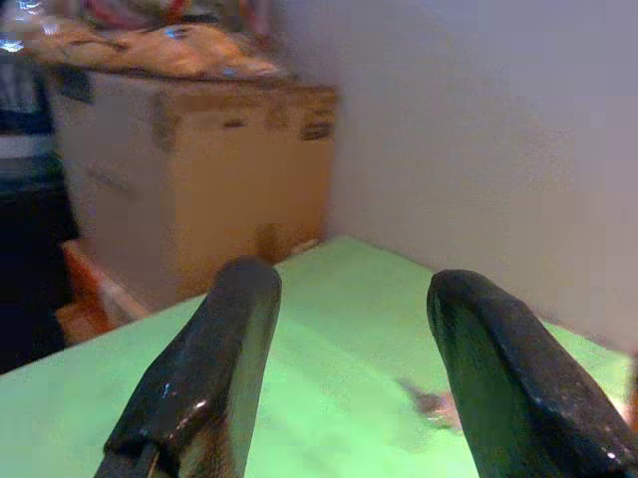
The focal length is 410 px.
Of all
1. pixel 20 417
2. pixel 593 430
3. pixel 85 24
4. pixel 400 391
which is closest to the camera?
pixel 593 430

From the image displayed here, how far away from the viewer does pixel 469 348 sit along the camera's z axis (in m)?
0.081

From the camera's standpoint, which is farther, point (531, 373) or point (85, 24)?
point (85, 24)

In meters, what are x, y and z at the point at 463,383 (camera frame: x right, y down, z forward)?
(0.029, 0.030, 0.087)

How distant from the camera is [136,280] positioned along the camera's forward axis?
636mm

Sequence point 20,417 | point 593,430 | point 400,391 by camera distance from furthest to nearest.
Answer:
point 400,391
point 20,417
point 593,430

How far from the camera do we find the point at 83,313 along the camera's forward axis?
31.30 inches

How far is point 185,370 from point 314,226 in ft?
2.326

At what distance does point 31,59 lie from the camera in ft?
1.881

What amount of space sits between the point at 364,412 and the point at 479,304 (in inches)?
13.42

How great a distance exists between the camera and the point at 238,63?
0.560 meters

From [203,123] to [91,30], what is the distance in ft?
0.704

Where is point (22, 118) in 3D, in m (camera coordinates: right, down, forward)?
(-0.682, -0.280, 0.873)

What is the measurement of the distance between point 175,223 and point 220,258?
10.2 centimetres

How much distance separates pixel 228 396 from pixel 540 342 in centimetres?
5.2

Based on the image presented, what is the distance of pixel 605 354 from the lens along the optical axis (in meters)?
0.531

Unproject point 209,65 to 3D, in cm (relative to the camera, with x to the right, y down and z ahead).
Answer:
(-16.5, -24.8, 55.1)

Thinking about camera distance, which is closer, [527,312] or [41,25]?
[527,312]

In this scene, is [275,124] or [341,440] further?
[275,124]

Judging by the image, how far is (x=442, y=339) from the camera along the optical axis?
0.325 ft

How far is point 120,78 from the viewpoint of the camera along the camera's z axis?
0.504 metres

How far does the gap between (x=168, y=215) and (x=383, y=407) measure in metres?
0.342

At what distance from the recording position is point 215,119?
50.0cm
